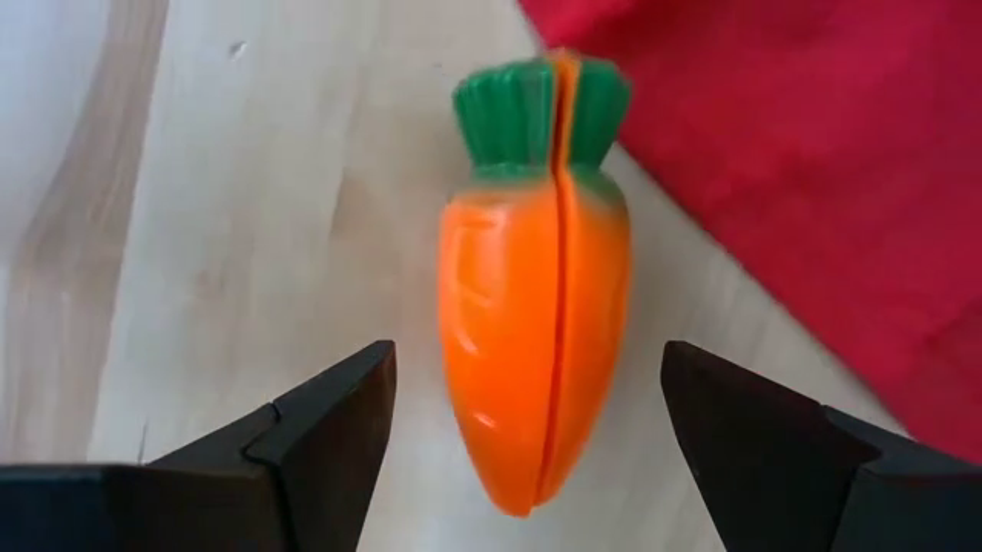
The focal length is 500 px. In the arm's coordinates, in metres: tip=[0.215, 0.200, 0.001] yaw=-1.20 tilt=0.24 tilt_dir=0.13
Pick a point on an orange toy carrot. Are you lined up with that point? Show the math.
Orange toy carrot: pixel (536, 338)
Spot straight below the gripper: (539, 367)
Gap right in the image ~ -0.004 m
Gap up in the image ~ 0.011 m
Image right, in the arm's axes = (cos(yaw), sin(yaw)) = (cos(-1.20), sin(-1.20)) = (0.362, -0.932)
Image up, in the arm's axes = (-sin(yaw), cos(yaw)) = (0.932, 0.362)
Move = gap right * image right + gap up * image up = -0.004 * (0.362, -0.932) + 0.011 * (0.932, 0.362) = (0.009, 0.008) m
Goal = tip + move = (0.215, 0.200) + (0.009, 0.008) = (0.224, 0.208) m
Distance to move = sqrt(0.009**2 + 0.008**2) = 0.012 m
Lined up (within 0.02 m)? 0.012 < 0.02, so yes
